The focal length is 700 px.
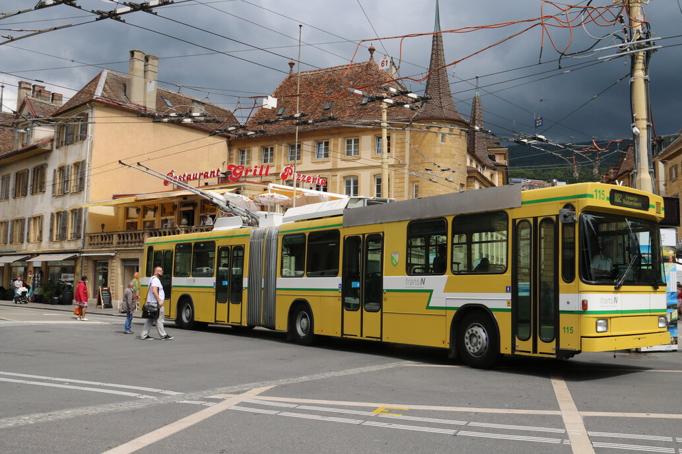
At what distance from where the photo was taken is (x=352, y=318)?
14603 millimetres

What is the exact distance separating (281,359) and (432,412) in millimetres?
5745

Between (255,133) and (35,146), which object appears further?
(35,146)

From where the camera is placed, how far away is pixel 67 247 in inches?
1893

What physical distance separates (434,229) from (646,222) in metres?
3.59

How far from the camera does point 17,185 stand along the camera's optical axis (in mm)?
55331

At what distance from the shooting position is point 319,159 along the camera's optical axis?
166 feet

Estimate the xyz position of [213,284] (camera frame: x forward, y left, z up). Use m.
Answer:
(19.83, 3.58, -1.60)

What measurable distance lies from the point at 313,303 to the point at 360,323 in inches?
69.2

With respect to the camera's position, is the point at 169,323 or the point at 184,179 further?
the point at 184,179

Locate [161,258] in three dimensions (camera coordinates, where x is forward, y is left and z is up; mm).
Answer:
(22384, 5680, -992)

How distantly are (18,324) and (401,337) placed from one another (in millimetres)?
14801

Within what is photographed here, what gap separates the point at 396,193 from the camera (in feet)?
159

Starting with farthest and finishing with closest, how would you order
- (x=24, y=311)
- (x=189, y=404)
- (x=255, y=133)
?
(x=24, y=311), (x=255, y=133), (x=189, y=404)

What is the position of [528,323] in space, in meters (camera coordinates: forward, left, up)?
(10.76, -2.89, -1.49)

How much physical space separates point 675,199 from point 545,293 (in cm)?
473

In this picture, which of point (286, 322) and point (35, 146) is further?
point (35, 146)

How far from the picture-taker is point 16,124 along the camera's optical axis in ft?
169

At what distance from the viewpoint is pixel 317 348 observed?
15.5 meters

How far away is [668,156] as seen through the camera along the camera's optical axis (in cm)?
6504

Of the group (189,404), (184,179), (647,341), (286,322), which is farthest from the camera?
(184,179)

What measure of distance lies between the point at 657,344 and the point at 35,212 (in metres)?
49.7

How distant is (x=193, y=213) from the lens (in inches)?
1686
